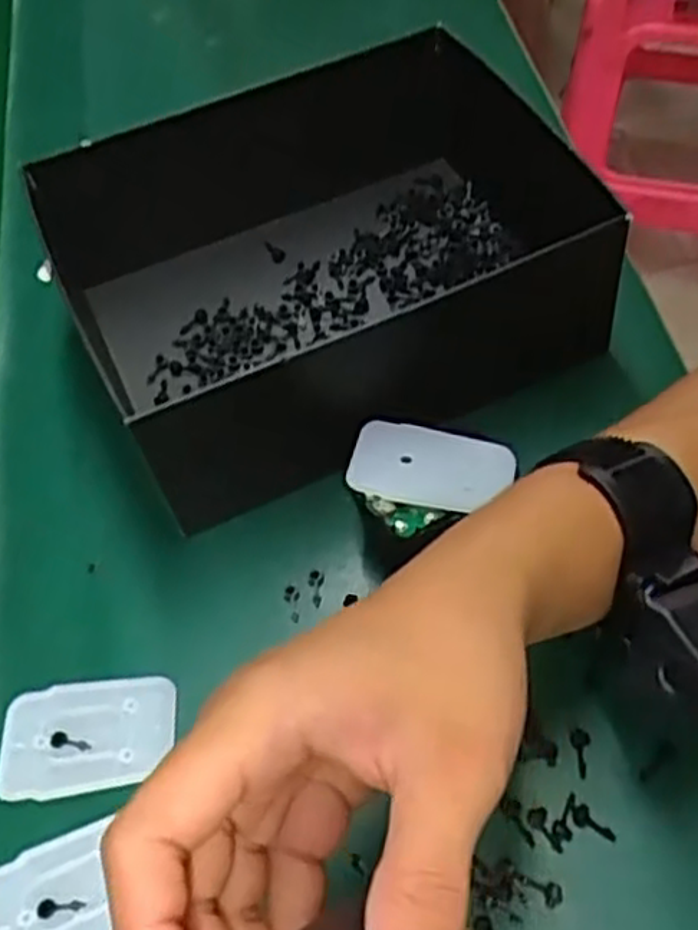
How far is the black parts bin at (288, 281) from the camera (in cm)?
46.5
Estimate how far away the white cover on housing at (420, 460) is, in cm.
39.7
